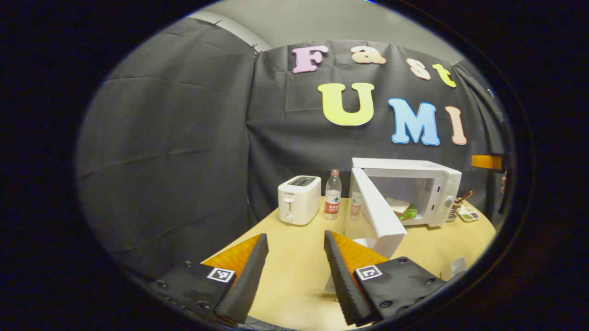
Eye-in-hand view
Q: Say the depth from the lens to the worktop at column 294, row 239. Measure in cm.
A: 46.3
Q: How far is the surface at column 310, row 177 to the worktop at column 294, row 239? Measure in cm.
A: 33.8
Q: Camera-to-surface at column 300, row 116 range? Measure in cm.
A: 83.8
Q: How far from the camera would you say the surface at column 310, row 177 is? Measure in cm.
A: 69.2
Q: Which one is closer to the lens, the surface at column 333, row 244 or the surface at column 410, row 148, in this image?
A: surface at column 333, row 244
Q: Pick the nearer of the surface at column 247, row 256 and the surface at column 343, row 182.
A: surface at column 247, row 256
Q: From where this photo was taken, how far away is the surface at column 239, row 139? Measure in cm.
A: 88.0
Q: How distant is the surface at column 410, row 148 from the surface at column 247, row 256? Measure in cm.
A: 95.0
